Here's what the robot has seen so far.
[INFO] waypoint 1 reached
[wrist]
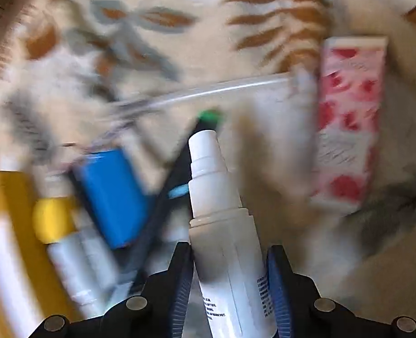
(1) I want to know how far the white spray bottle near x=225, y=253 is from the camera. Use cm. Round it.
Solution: 10 cm
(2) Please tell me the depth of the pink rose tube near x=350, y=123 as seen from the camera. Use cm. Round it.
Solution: 12 cm
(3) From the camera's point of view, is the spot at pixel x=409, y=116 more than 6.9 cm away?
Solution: Yes
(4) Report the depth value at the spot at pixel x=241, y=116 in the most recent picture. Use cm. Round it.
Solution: 16 cm
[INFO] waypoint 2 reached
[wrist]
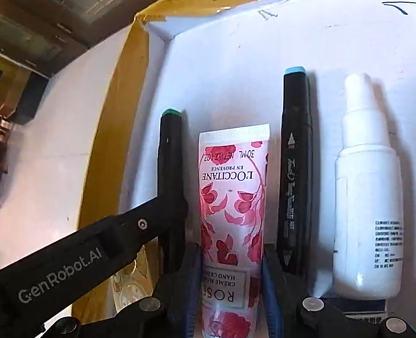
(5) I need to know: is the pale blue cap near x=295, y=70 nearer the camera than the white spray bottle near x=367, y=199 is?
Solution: No
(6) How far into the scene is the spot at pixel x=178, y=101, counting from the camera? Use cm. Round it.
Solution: 20 cm
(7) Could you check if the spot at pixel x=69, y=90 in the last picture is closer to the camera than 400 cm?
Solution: Yes
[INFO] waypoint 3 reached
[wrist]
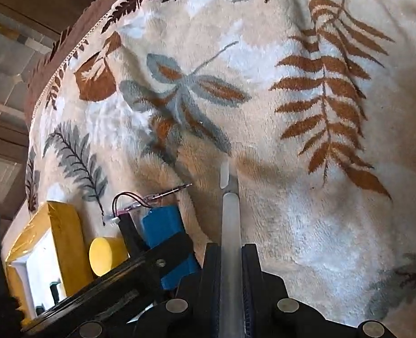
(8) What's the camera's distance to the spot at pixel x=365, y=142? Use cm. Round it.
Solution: 16 cm
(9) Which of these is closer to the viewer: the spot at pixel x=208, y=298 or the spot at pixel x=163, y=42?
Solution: The spot at pixel x=208, y=298
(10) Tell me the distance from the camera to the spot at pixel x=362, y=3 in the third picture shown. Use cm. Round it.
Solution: 18 cm
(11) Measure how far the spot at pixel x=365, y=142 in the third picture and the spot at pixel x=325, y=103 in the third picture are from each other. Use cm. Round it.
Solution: 4 cm
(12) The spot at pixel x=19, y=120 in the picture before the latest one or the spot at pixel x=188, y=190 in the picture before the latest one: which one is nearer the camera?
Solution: The spot at pixel x=188, y=190 in the picture before the latest one
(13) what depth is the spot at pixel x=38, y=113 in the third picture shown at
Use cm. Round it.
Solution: 50 cm
